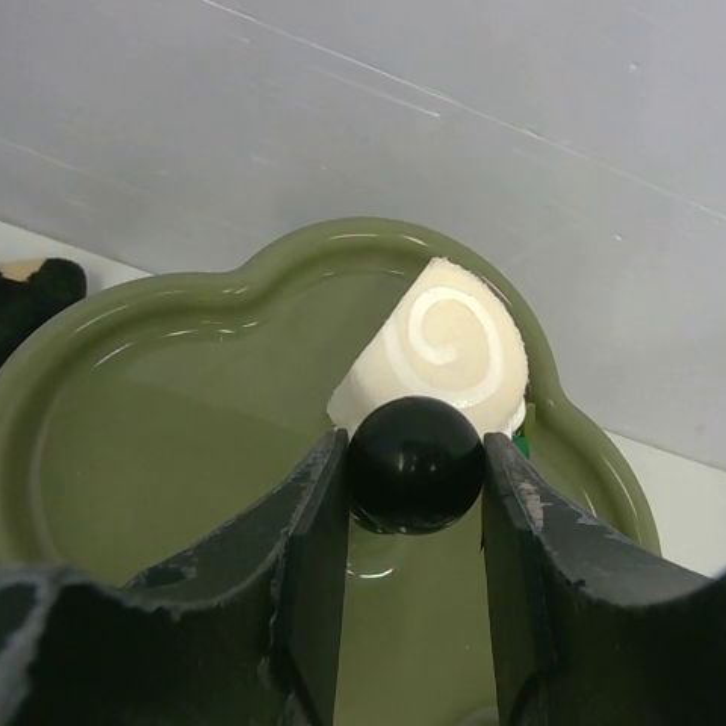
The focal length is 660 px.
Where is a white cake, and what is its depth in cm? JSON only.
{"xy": [445, 354], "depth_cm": 18.3}
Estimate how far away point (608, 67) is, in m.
0.262
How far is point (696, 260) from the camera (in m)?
0.345
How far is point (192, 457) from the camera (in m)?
0.185
